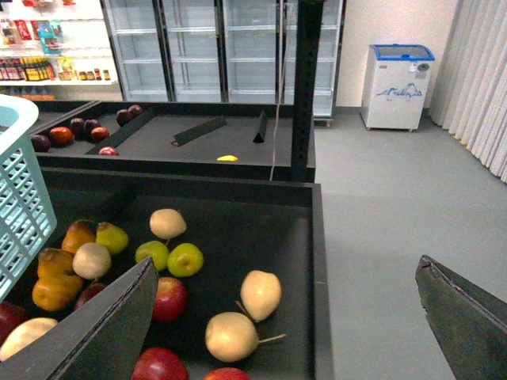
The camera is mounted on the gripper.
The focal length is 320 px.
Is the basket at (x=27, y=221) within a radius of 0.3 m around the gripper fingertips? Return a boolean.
false
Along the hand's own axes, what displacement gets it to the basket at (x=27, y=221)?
left by 0.313 m / down by 0.172 m / forward by 0.268 m
